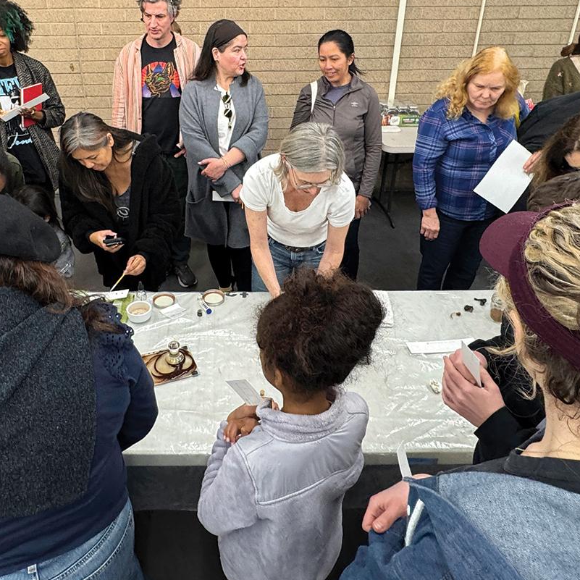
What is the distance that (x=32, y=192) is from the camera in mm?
2196

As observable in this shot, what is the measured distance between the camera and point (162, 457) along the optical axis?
1.54m

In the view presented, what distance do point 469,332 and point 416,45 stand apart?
3.19m

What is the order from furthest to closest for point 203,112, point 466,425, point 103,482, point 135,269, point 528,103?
point 528,103 > point 203,112 > point 135,269 > point 466,425 > point 103,482

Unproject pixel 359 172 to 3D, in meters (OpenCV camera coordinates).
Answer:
(0.44, -0.76, 3.14)

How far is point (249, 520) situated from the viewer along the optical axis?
3.86 ft

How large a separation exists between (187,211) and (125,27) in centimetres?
217

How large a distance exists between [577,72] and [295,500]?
3326 mm

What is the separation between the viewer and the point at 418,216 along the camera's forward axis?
4524mm

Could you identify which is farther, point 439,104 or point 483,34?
point 483,34

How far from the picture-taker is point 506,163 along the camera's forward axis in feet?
7.76

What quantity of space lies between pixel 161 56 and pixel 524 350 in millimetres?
2943

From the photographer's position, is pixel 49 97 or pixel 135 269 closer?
pixel 135 269

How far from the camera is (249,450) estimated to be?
1124 millimetres

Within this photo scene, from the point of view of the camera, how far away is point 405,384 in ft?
5.77

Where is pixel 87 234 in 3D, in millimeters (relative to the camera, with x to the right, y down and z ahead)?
(-975, -269, 2367)

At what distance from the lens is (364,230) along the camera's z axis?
4.32m

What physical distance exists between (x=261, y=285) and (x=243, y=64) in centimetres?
125

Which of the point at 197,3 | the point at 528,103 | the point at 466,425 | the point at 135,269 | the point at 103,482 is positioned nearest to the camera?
the point at 103,482

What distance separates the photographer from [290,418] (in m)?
1.12

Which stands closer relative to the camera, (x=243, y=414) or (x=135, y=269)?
(x=243, y=414)

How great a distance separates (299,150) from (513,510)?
1.46 m

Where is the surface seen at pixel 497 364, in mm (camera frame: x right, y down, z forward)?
(577, 202, 1443)
